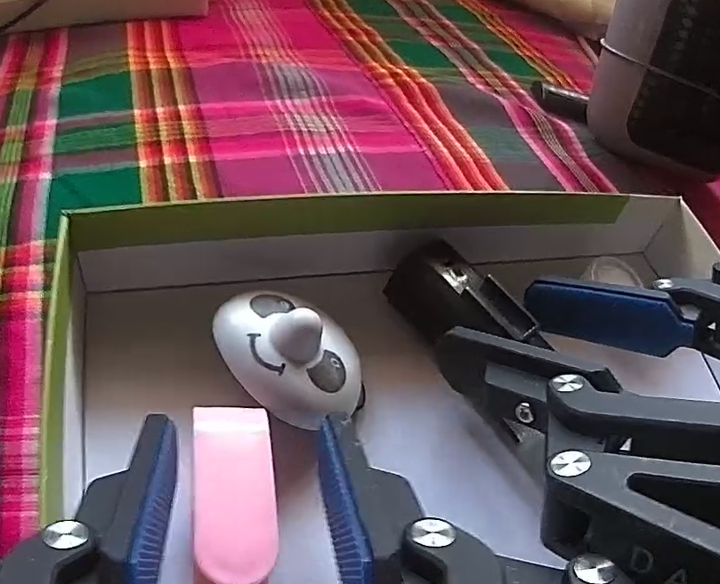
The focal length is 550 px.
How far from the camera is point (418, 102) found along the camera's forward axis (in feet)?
0.912

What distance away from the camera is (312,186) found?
8.42 inches

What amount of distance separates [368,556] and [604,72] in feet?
0.933

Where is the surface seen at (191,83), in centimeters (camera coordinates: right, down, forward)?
(-7.9, -10.4, 24.6)

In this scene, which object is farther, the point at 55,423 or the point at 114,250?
the point at 114,250

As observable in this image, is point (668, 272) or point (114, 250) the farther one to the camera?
point (668, 272)

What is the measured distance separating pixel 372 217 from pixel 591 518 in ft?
0.374

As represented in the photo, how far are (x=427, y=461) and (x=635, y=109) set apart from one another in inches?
8.95

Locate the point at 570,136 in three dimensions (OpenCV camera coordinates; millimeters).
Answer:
(125, -88, 293)

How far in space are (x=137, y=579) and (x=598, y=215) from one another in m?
0.202

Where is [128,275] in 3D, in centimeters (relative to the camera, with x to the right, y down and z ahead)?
(-6.9, -0.5, 15.5)

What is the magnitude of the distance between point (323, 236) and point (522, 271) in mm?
85

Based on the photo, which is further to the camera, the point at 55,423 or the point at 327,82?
the point at 327,82

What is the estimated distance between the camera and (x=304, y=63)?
0.281 meters

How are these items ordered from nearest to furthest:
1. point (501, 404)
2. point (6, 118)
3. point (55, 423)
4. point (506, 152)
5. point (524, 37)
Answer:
point (55, 423), point (501, 404), point (6, 118), point (506, 152), point (524, 37)

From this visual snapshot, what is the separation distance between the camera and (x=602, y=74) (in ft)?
0.885

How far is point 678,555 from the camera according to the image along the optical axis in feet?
0.218

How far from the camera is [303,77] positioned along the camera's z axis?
27.0 centimetres

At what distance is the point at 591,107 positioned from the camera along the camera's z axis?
0.937ft

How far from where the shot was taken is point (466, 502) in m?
0.145

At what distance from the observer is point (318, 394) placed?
13.5 centimetres

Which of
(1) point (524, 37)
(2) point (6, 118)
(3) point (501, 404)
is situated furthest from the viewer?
(1) point (524, 37)

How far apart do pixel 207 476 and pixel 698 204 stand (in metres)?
0.320
